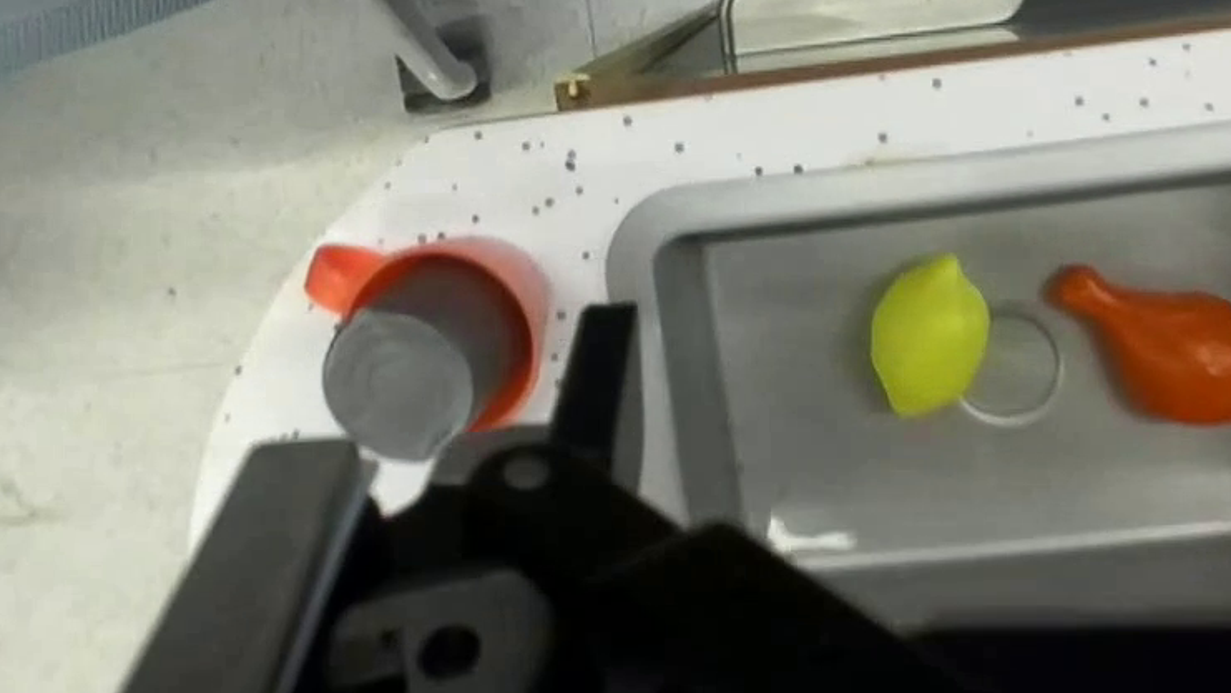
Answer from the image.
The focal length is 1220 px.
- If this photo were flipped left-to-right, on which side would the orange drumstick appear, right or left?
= left
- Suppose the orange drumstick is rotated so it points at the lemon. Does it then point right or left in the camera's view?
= left
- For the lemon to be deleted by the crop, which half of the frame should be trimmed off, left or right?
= right
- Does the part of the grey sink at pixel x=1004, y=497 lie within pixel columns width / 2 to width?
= yes
